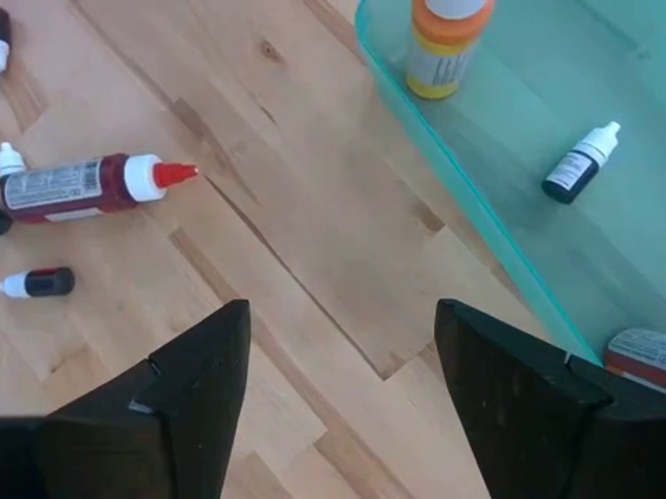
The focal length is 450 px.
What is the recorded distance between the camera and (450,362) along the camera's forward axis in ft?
0.352

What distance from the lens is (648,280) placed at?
0.831ft

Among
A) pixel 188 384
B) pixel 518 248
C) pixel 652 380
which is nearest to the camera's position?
pixel 188 384

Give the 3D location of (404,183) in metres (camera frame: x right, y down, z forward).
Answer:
(0.042, -0.039, 0.272)

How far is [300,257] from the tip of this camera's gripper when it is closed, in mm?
169

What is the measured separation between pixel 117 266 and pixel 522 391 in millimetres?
275

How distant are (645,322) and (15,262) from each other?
0.393 m

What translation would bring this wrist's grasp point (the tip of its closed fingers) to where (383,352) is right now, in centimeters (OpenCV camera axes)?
(2.4, 4.2, 15.8)

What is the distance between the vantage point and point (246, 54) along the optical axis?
0.943ft

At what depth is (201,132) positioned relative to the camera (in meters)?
0.288

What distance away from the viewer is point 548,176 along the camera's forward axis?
0.249 metres

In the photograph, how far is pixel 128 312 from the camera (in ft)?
0.942

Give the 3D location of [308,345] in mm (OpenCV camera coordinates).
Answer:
(-15, 58, 272)

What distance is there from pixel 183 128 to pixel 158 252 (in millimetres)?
83

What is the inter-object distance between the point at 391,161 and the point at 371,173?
0.014 metres

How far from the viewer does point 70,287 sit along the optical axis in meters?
0.287

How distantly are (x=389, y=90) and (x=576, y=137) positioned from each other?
11.0cm

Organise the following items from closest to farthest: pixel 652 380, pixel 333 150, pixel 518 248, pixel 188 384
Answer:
1. pixel 188 384
2. pixel 652 380
3. pixel 518 248
4. pixel 333 150

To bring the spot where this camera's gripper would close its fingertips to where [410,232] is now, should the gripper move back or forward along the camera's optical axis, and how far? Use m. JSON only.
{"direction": "forward", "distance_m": 0.160}

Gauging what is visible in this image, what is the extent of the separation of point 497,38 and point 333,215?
5.62 inches

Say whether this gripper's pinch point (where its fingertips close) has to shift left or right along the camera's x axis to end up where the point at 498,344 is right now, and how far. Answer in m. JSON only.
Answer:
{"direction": "right", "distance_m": 0.025}

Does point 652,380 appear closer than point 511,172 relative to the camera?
Yes

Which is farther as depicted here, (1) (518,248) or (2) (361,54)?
(2) (361,54)

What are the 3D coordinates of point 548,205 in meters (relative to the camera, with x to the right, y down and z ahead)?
(0.122, -0.025, 0.261)

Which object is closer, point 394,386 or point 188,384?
point 188,384

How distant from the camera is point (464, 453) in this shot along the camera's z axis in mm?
259

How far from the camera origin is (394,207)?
27.1 cm
